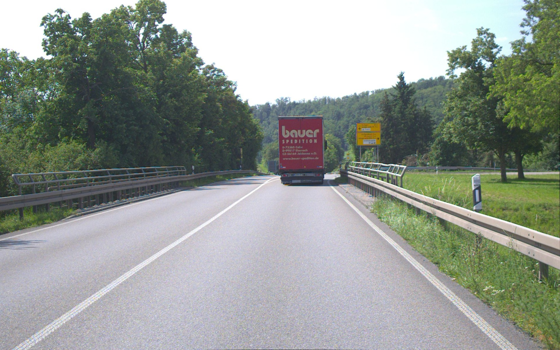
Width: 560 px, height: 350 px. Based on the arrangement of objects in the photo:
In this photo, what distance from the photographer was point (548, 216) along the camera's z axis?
55661 millimetres

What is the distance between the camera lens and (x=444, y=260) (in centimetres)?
1435

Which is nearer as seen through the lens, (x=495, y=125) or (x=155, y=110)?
(x=155, y=110)

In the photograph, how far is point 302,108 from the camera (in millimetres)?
56173

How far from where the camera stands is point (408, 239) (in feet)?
62.0

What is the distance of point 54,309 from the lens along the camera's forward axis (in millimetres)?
10131

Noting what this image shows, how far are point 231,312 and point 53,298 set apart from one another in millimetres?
2263

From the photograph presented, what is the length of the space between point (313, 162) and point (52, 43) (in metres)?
17.7

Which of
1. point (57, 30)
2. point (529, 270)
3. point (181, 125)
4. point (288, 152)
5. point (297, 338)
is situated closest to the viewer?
point (297, 338)

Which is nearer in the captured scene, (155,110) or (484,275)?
(484,275)

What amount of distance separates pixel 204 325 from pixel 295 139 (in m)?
47.2

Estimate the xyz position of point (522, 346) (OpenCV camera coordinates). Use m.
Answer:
(2.01, 1.43, 8.20)

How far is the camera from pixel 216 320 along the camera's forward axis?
9.41 m

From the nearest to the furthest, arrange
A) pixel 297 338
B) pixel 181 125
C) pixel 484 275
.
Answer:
1. pixel 297 338
2. pixel 484 275
3. pixel 181 125

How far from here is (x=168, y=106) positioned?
218 feet

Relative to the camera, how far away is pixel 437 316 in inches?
381

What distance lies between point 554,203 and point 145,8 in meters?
29.4

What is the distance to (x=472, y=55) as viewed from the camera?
260 feet

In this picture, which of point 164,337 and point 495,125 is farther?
point 495,125

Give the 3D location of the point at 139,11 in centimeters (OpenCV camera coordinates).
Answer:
(-952, -1090, 6855)

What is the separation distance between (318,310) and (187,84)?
5790 centimetres

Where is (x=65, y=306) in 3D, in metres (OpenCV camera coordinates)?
(-2.22, 1.40, 10.45)

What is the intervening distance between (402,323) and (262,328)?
134 centimetres
